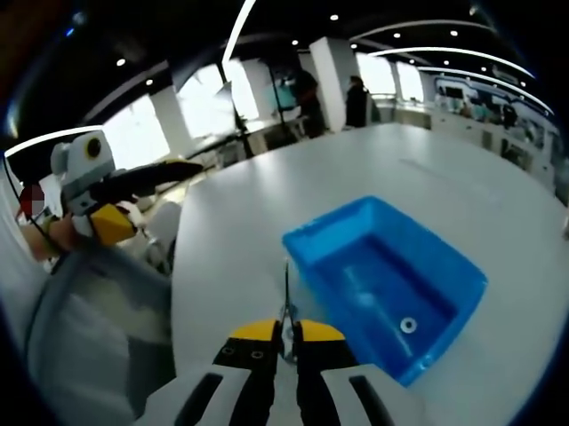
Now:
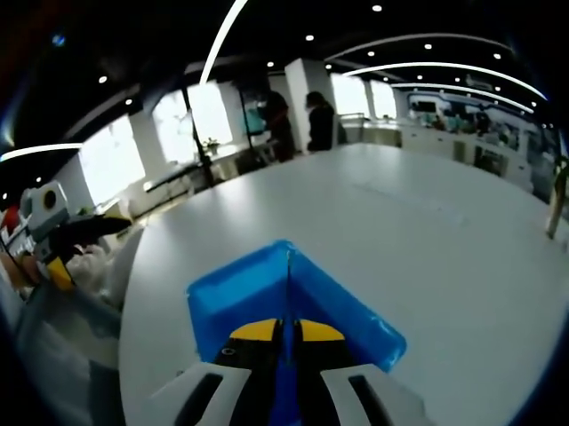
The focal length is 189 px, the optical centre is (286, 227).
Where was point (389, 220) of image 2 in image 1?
[439, 193]
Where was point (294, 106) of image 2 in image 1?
[321, 84]
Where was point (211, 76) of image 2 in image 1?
[234, 54]
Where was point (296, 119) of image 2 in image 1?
[324, 97]
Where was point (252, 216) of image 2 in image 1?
[310, 182]
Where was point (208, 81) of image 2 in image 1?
[231, 59]
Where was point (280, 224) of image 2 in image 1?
[341, 189]
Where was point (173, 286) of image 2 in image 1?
[237, 247]
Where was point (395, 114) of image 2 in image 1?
[422, 98]
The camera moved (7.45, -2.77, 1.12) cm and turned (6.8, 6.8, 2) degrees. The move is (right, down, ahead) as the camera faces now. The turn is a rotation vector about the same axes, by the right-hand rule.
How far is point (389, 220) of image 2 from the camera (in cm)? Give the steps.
Match in image 1: (439, 193)
Lens distortion: too large to triangulate
Depth ≈ 29.6 cm
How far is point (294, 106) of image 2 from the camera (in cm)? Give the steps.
Match in image 1: (321, 84)
Lens distortion: too large to triangulate
Depth ≈ 326.6 cm
